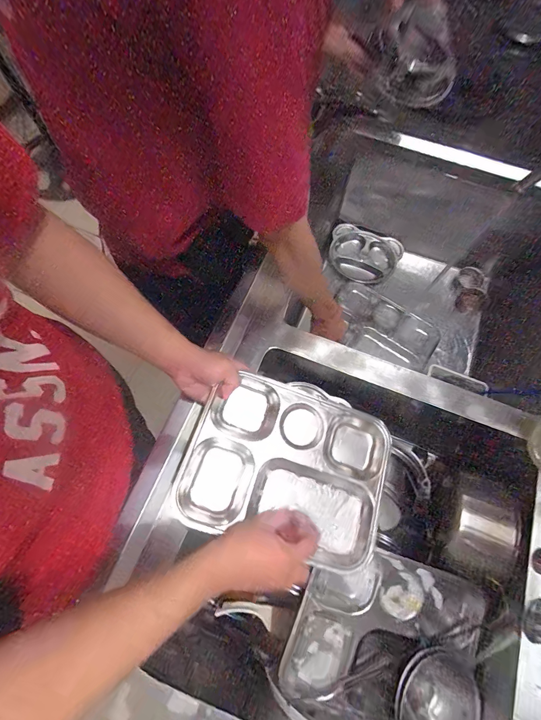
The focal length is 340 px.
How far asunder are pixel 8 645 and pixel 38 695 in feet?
0.155

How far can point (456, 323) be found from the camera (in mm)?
894

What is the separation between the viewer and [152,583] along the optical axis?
1.207 feet

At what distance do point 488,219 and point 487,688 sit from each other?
37.00 inches

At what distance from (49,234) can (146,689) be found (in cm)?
58.1

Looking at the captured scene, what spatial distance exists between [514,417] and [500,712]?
414 mm

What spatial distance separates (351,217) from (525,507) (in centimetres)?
88.8

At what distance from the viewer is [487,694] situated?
480 millimetres

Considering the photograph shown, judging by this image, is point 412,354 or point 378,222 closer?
point 412,354

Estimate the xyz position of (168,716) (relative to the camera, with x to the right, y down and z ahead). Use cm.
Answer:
(-12.8, 45.2, 44.3)

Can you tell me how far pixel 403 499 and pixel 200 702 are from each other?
0.418 m

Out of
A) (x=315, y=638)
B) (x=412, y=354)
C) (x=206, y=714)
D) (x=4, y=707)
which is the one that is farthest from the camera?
(x=412, y=354)

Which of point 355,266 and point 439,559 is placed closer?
point 439,559

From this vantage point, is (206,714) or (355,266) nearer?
(206,714)

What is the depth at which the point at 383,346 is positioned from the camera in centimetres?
88.6

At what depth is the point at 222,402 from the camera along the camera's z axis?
0.530m

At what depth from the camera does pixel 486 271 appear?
0.930m

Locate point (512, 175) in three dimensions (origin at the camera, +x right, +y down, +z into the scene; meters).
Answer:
(0.547, -0.416, 0.740)

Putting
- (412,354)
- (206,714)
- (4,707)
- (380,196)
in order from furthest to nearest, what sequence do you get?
(380,196) → (412,354) → (206,714) → (4,707)

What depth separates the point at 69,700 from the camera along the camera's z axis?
292 mm

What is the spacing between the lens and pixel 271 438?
0.534m

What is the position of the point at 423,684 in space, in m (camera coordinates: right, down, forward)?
(0.227, 0.481, 0.500)

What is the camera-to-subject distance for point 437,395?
0.584 metres
